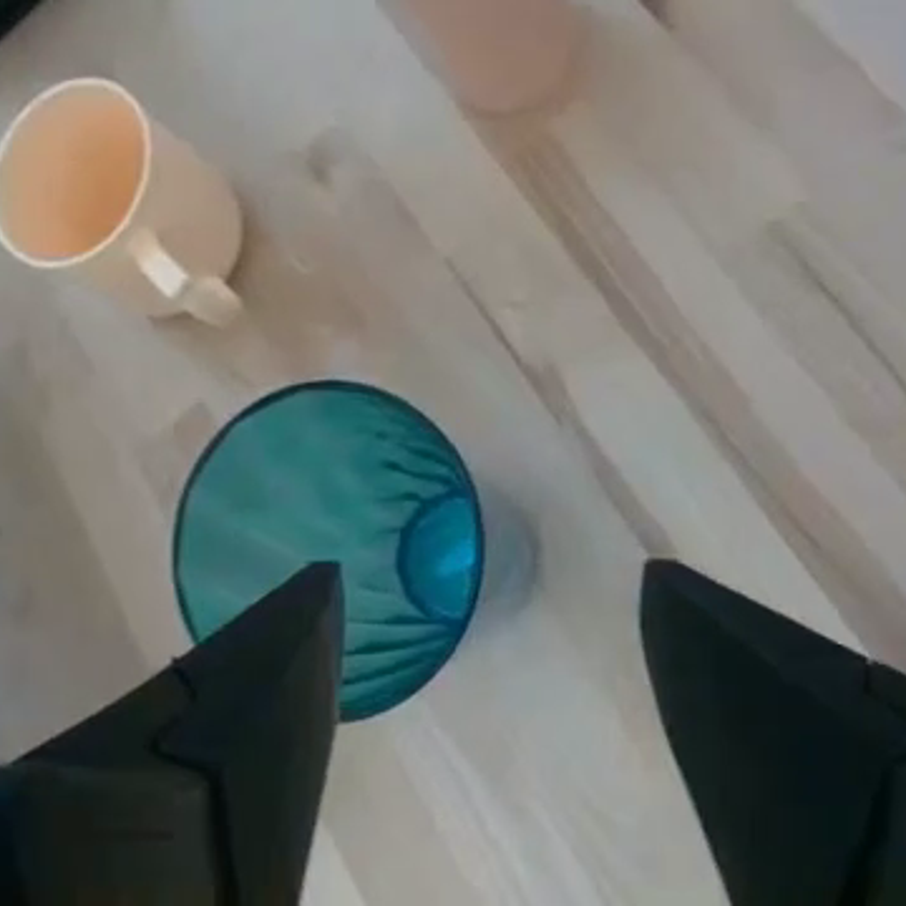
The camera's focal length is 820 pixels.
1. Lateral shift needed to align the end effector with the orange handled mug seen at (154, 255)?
124 mm to the left
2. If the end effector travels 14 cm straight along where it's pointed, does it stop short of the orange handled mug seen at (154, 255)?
yep
